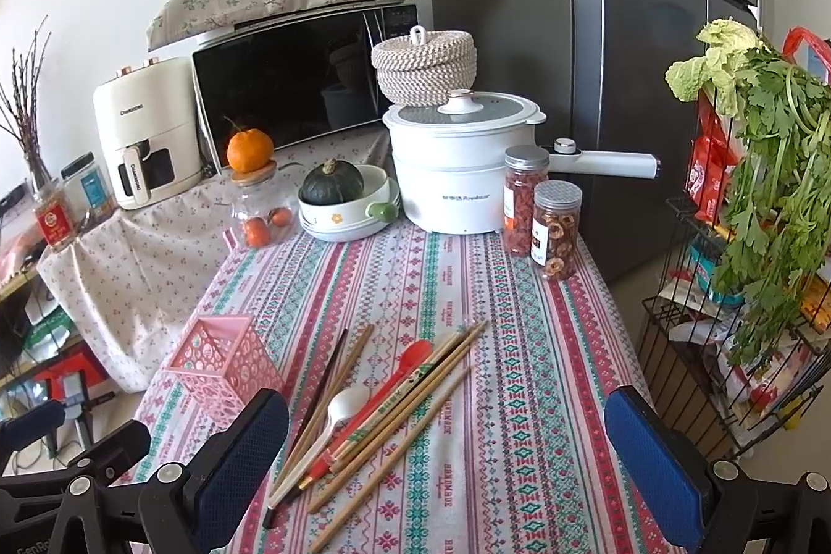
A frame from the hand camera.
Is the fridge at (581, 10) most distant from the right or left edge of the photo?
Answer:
left
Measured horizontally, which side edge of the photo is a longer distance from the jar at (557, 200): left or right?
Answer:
left
